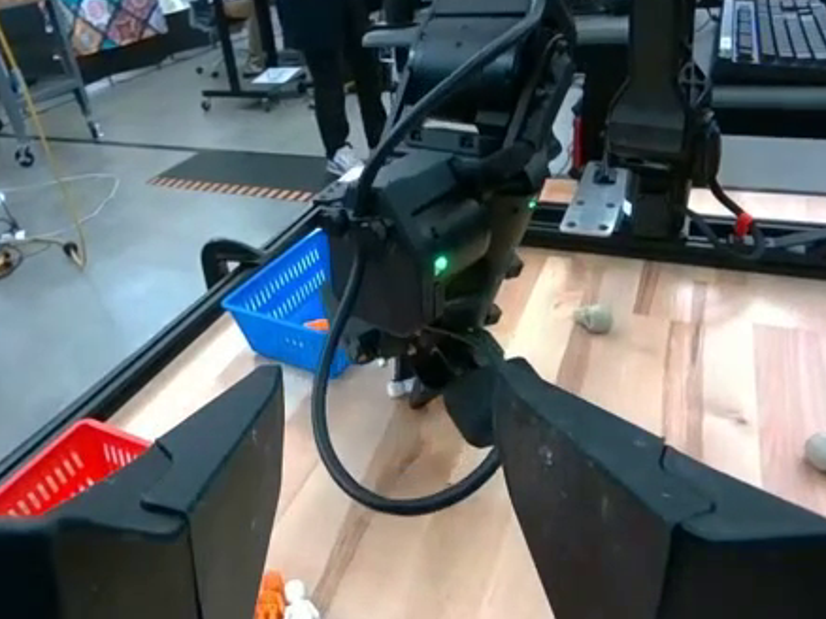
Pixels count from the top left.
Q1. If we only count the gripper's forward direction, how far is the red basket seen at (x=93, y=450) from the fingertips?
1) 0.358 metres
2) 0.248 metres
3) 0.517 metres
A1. 2

